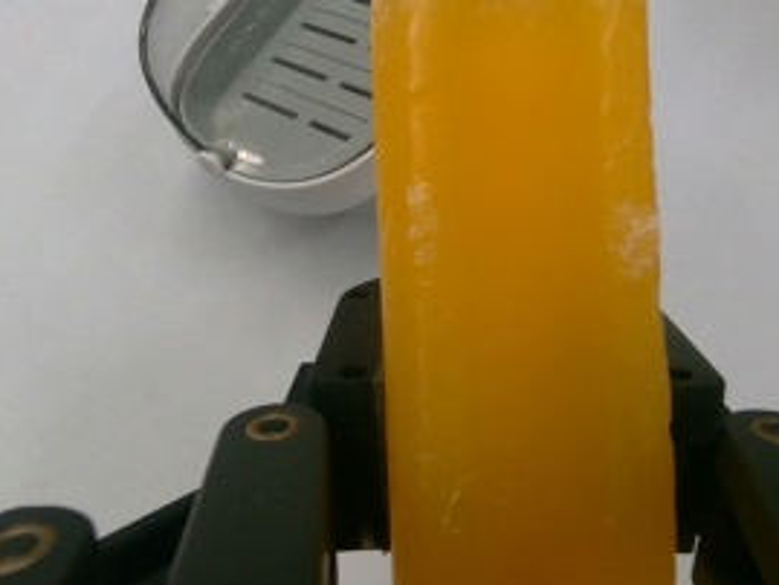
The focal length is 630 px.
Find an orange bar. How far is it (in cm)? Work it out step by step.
Location: (528, 389)
Endpoints: (387, 351), (662, 341)
Span in pixels = sqrt((662 - 387)^2 + (351 - 341)^2) = 275 px
Real span: about 3.4 cm
Depth = focal length * real span / span in pixels = 630 * 3.4 / 275 = 7.8 cm
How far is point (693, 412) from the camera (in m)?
0.082
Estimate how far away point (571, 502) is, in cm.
7.4
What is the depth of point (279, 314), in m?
0.222
